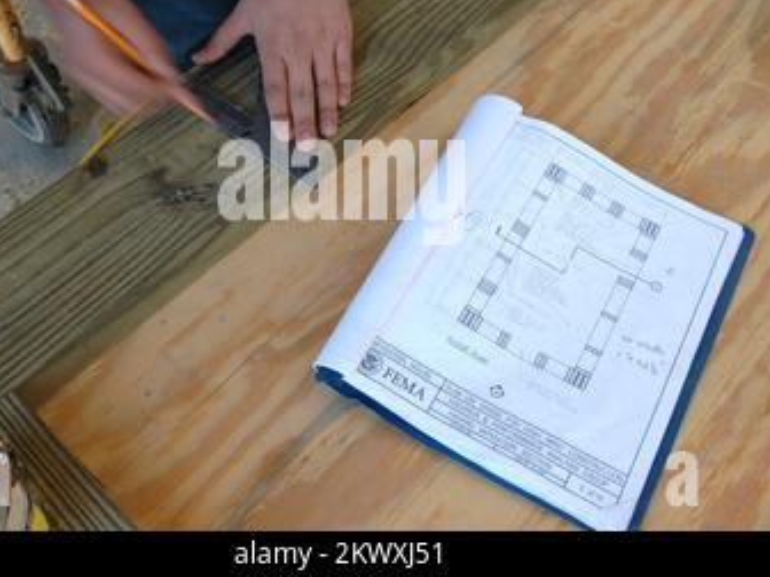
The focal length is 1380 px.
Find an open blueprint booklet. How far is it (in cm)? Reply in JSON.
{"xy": [541, 321], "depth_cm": 102.5}
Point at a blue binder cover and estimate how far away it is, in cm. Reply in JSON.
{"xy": [670, 424], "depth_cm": 99.3}
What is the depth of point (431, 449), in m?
0.983
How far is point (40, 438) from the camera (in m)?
0.958
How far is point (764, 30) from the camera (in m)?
1.195
